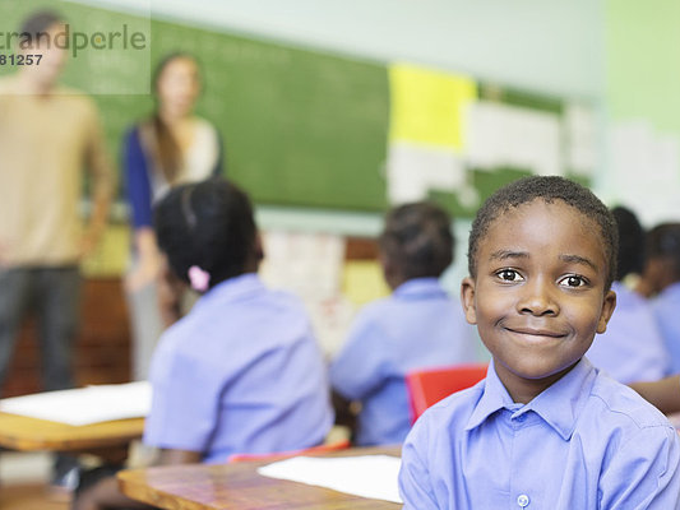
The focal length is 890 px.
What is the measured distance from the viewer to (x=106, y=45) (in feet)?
14.1

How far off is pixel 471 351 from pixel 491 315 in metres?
1.38

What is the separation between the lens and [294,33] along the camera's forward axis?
16.7 feet

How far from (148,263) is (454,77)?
2622 mm

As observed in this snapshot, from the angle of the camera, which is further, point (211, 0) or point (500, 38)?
point (500, 38)

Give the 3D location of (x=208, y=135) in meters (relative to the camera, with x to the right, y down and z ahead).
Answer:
(-0.67, -0.61, 4.56)

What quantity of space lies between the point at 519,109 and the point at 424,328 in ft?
13.6

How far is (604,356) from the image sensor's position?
7.26 feet

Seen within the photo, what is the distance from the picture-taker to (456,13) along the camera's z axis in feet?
19.2

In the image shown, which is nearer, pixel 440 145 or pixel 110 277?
pixel 110 277

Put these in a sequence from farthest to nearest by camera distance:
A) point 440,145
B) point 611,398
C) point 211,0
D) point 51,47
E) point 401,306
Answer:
point 440,145, point 211,0, point 51,47, point 401,306, point 611,398

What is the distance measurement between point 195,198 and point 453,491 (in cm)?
106

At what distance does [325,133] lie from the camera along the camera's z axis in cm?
525

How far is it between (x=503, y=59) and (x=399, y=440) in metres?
4.39

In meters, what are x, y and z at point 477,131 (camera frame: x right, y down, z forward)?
(0.93, -0.83, 6.01)

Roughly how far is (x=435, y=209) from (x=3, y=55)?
218 centimetres

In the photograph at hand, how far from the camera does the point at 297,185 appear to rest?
510 cm

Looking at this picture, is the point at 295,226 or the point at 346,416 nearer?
the point at 346,416

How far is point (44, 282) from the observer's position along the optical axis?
385 cm

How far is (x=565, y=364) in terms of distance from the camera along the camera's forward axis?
1088 millimetres

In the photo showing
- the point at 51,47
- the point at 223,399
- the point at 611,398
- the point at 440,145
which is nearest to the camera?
the point at 611,398

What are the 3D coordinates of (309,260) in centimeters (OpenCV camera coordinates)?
(-18, 3, 516)

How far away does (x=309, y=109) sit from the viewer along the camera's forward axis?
5.16 metres
